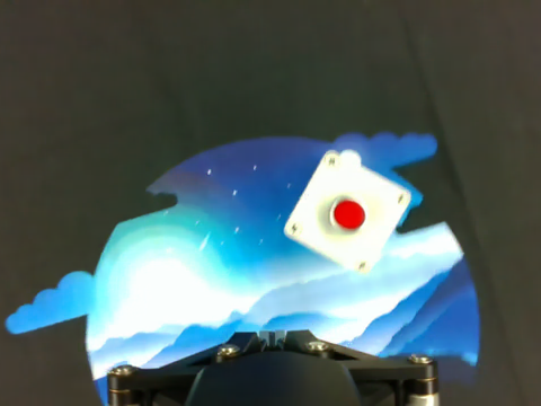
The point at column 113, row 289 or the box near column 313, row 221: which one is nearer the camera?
The box near column 313, row 221.
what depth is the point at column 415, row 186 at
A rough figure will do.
47 centimeters.
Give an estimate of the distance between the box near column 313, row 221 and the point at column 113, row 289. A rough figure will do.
21 centimeters.
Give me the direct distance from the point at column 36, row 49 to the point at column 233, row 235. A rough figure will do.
25 centimeters.
